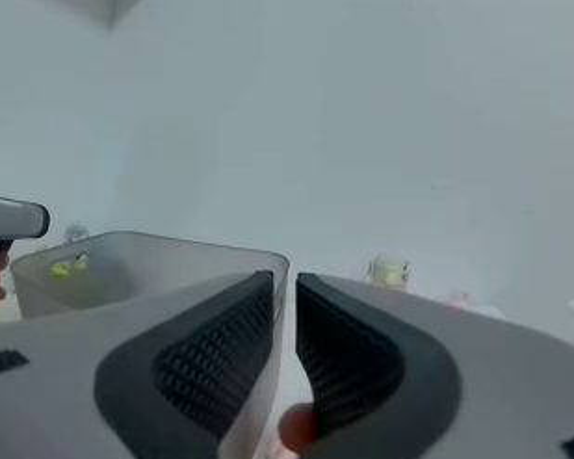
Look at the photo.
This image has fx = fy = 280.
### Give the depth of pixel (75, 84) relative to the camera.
0.623 metres.

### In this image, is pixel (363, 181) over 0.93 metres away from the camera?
Nope.

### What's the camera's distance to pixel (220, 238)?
0.784 metres.

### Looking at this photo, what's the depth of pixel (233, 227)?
0.770 metres.

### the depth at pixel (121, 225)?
0.837 metres.

